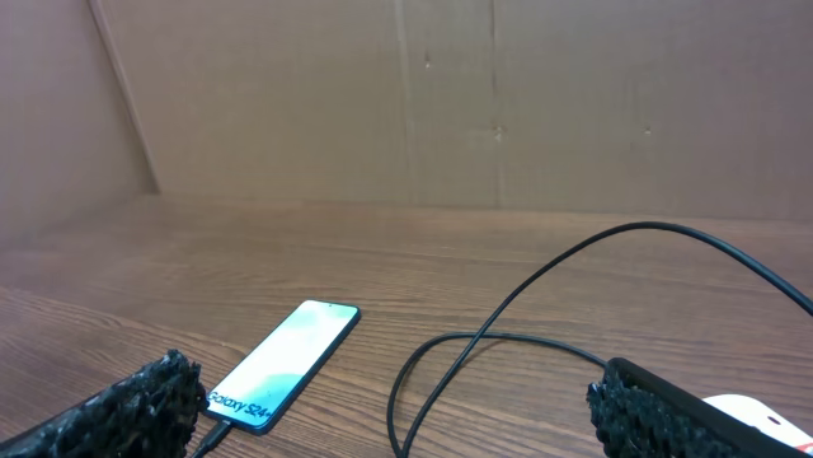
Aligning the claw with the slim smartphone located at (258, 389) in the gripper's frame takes 124 millimetres to the left and 200 millimetres down.
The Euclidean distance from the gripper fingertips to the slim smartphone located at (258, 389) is 301 millimetres.
